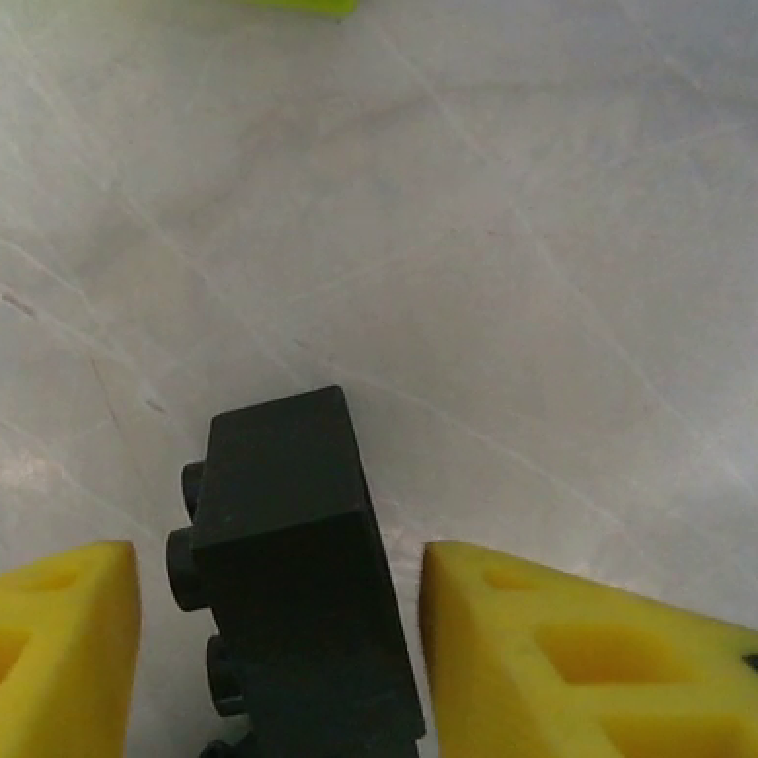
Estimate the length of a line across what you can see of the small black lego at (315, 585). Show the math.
Actual size ≈ 1.9 cm
Edge pixels: (211, 610), (388, 569)
Size in the image = √((388 - 211)² + (610 - 569)²) = 182 px
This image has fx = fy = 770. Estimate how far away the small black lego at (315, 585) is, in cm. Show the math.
Depth = focal length · actual size / size in the image = 770 · 1.9 / 182 = 8.0 cm
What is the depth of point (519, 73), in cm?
9.7
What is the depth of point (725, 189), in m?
0.101
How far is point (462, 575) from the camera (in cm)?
7.8
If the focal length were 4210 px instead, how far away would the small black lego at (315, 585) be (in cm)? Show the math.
Depth = focal length · actual size / size in the image = 4210 · 1.9 / 182 = 44.0 cm
